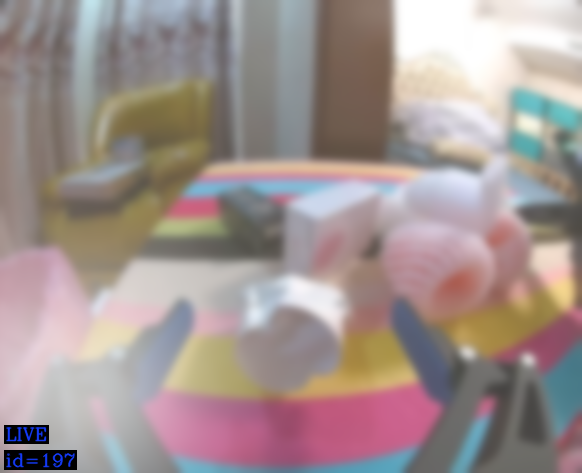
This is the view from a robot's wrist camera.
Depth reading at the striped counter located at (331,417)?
The camera sees the striped counter located at (331,417) at a depth of 10.7 centimetres.
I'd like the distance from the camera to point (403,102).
The camera is separated from point (403,102) by 153.4 centimetres.
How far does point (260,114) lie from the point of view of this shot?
Looking through the camera, point (260,114) is about 138.4 centimetres away.
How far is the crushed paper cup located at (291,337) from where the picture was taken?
Along the camera's viewing axis, the crushed paper cup located at (291,337) is 10.4 centimetres out.
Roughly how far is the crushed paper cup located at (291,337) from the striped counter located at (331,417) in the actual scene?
The real-world distance between the crushed paper cup located at (291,337) and the striped counter located at (331,417) is approximately 5.8 centimetres.
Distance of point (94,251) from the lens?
The scene depth at point (94,251) is 74.3 centimetres.
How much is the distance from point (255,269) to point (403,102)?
Going straight from point (255,269) to point (403,102) covers 191.6 centimetres.
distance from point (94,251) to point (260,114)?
The real-world distance between point (94,251) and point (260,114) is approximately 119.5 centimetres.
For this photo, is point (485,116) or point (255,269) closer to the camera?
Of point (485,116) and point (255,269), the lower depth value goes to point (255,269).
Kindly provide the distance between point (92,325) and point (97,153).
From point (92,325) to point (97,153) it is 160.7 centimetres.
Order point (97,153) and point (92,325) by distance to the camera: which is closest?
Looking at point (97,153) and point (92,325), what sits nearer the lens is point (92,325).
